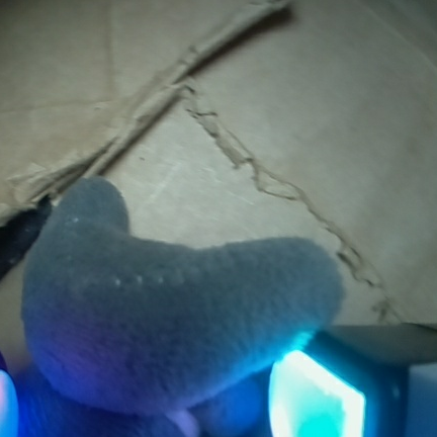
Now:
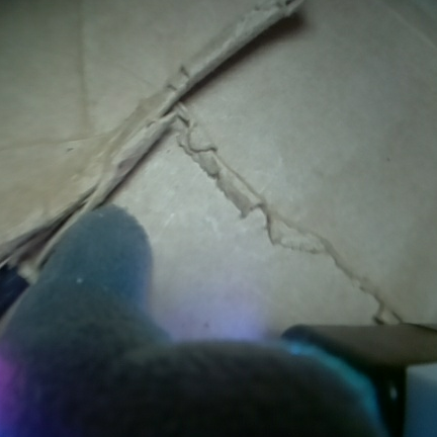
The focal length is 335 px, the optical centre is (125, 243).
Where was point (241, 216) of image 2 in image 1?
[234, 168]
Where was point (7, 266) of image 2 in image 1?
[48, 195]
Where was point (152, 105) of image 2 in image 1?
[166, 75]
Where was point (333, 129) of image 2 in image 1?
[310, 103]
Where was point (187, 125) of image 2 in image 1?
[194, 94]
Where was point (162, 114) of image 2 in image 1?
[174, 82]
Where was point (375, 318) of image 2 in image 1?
[338, 253]
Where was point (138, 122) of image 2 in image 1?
[154, 87]
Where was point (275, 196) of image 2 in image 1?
[262, 153]
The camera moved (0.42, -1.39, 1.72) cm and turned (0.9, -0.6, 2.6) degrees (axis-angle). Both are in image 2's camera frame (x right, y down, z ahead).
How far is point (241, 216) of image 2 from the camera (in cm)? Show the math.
Match in image 1: (234, 168)
Lens distortion: small
Without the rotation = (234, 168) rotated by (-0.9, 0.6, -2.6) degrees = (234, 168)
Parallax in y = 168 - 216 = -48 px
Pixels from centre = 168 - 243 = -75 px
Depth = (focal length · move down - pixels from centre · move ahead) / parallax = (335 · (-1.39) - (-75) · 1.72) / (-48) = (-465.65 - (-129)) / (-48) = -336.65 / (-48) = 7.0 cm
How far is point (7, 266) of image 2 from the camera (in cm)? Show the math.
Match in image 1: (48, 195)
Lens distortion: small
Without the rotation = (48, 195) rotated by (-0.9, 0.6, -2.6) degrees = (50, 204)
Parallax in y = 204 - 266 = -62 px
Pixels from centre = 204 - 243 = -39 px
Depth = (focal length · move down - pixels from centre · move ahead) / parallax = (335 · (-1.39) - (-39) · 1.72) / (-62) = (-465.65 - (-67.08)) / (-62) = -398.57 / (-62) = 6.4 cm
